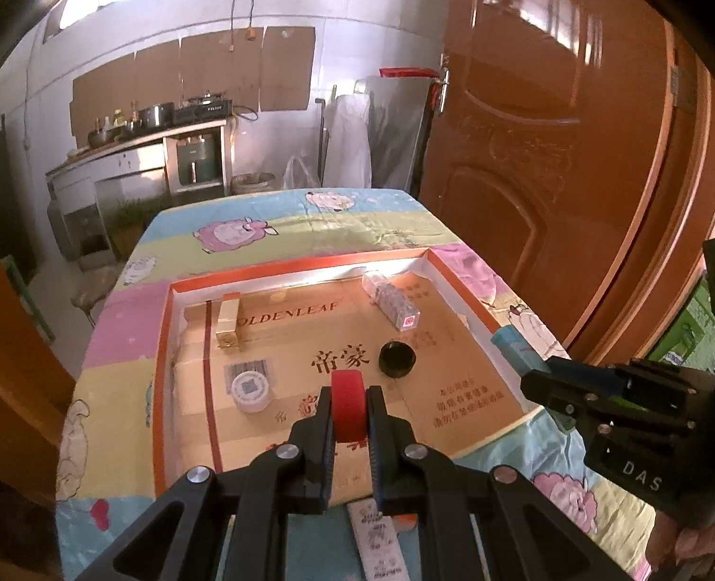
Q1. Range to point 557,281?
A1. Around 21.1in.

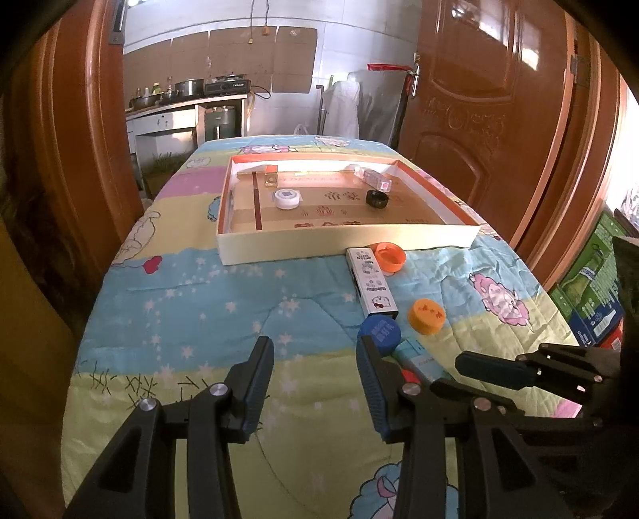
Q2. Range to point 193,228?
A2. Around 9.5in.

